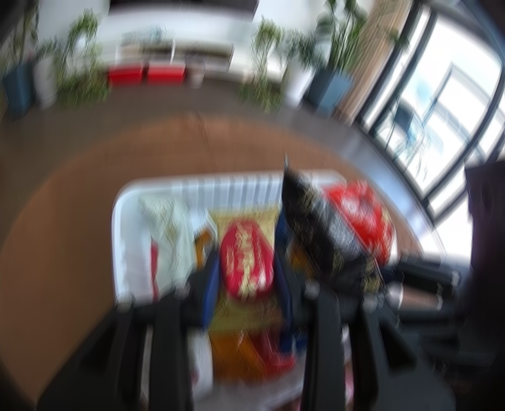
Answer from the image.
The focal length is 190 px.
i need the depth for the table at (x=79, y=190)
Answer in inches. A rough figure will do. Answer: 6
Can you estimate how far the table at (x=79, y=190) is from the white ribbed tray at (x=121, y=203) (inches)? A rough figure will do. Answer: 3
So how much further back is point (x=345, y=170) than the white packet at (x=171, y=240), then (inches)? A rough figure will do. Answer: 8
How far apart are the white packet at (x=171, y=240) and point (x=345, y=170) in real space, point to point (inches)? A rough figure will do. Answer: 13
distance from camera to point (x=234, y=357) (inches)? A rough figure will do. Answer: 4
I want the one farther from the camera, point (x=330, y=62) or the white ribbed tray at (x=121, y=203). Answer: point (x=330, y=62)
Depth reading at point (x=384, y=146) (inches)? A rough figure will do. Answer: 76
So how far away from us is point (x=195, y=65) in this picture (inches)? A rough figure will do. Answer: 58
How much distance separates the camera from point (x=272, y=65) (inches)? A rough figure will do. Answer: 60
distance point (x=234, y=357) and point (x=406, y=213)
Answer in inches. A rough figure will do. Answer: 76
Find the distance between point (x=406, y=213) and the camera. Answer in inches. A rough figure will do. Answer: 52
